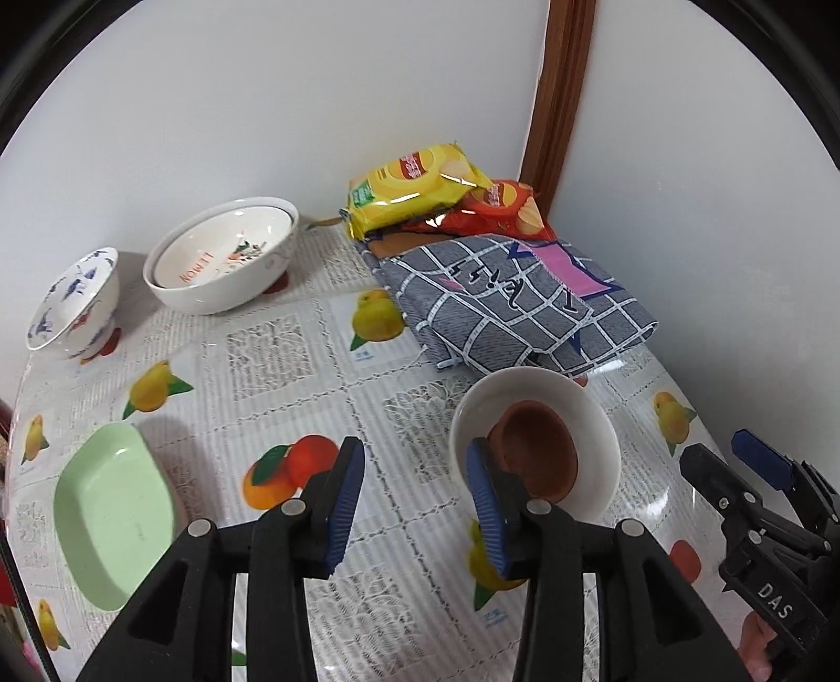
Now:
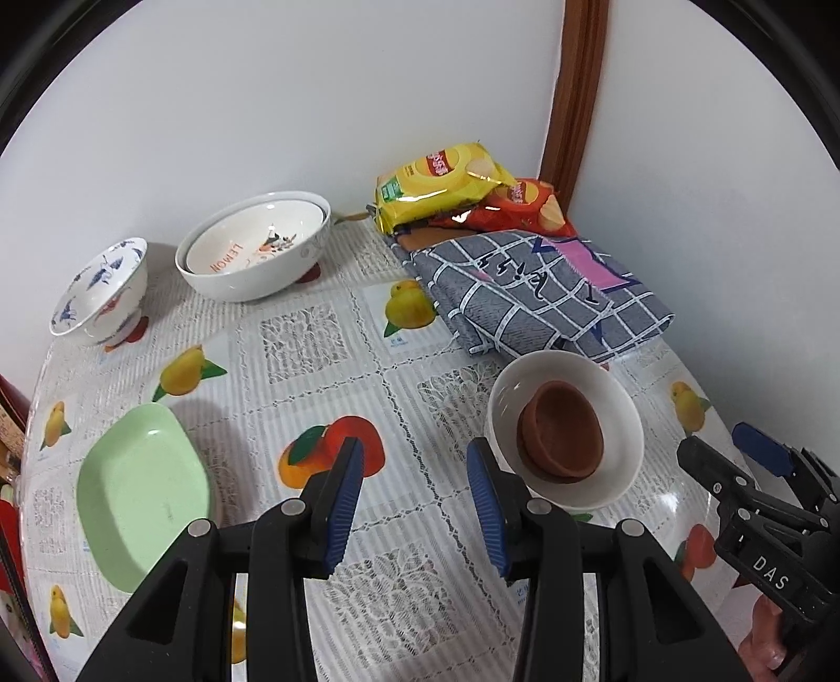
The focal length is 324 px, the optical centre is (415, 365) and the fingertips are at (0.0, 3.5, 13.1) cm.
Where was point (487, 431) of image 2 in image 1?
[453, 452]
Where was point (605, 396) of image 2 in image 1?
[579, 415]
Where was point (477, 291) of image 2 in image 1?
[445, 303]
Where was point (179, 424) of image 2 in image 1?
[146, 443]
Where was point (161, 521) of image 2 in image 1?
[133, 540]
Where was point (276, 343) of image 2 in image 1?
[242, 358]
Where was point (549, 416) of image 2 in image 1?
[519, 437]
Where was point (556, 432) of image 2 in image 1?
[526, 455]
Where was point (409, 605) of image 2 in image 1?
[374, 628]
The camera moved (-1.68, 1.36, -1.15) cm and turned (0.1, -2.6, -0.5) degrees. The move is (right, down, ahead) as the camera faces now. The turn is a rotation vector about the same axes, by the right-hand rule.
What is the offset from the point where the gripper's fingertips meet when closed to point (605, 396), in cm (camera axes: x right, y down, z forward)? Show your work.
Same point in image 1: (579, 415)
Lens distortion: significant, but it mostly cancels in the depth
Corrected for the turn = (579, 415) rotated by (-0.1, 2.6, 0.5) degrees = (598, 418)
Shift in y = 418 - 396 = 22 px
Pixels from centre = 418 - 365 = 53 px
Depth = (focal length × move down - pixels from centre × move ahead) / shift = (324 × 1.36 - 53 × (-1.15)) / 22 = (440.64 - (-60.95)) / 22 = 501.59 / 22 = 22.8 cm
Right of the camera ≈ 15.2 cm
Down from the camera ≈ 2.5 cm
Offset = (right, down, depth) - fingertips = (15.2, 2.5, 22.8) - (0.0, 3.5, 13.1) = (15.2, -1.0, 9.7) cm
If I closed now, would that point be between the fingertips? no
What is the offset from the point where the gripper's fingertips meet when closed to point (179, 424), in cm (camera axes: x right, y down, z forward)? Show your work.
Same point in image 1: (146, 443)
Lens distortion: too large to triangulate
Estimated depth ≈ 19.4 cm
Right of the camera ≈ -17.8 cm
Down from the camera ≈ 4.5 cm
Offset = (right, down, depth) - fingertips = (-17.8, 4.5, 19.4) - (0.0, 3.5, 13.1) = (-17.8, 1.0, 6.3) cm
If I closed now, would that point be between the fingertips? no
